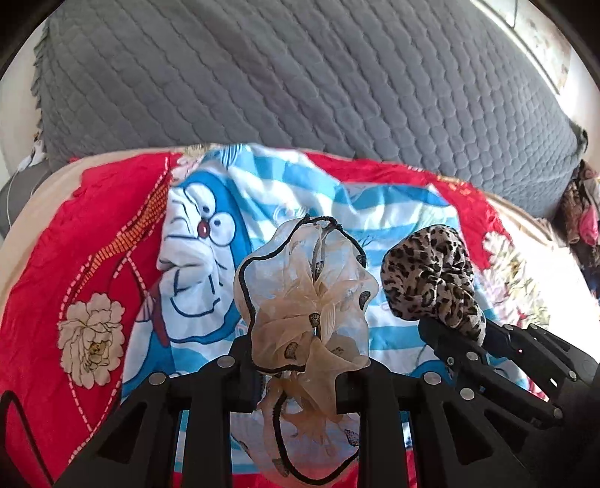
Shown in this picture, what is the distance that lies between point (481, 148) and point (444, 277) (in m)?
0.593

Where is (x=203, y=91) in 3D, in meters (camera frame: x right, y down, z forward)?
(-0.166, -0.297, 0.313)

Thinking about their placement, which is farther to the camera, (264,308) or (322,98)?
(322,98)

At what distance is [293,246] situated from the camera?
0.309 ft

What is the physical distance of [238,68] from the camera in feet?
0.965

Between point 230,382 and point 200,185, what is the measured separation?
16.4cm

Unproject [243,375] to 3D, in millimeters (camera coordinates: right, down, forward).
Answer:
(-19, 43, 74)

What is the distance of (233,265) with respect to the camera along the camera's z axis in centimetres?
21.9

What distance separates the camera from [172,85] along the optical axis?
28.8 cm

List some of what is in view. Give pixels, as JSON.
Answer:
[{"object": "blue-striped cartoon cloth", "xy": [210, 244]}]

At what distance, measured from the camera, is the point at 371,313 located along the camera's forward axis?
0.202 metres

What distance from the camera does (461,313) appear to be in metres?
0.096

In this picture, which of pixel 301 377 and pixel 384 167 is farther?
pixel 384 167

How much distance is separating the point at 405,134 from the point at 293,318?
19.30 inches

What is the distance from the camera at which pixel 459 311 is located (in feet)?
0.319

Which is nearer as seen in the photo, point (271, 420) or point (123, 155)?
point (271, 420)

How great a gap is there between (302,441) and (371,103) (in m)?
0.492

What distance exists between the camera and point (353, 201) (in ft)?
0.713
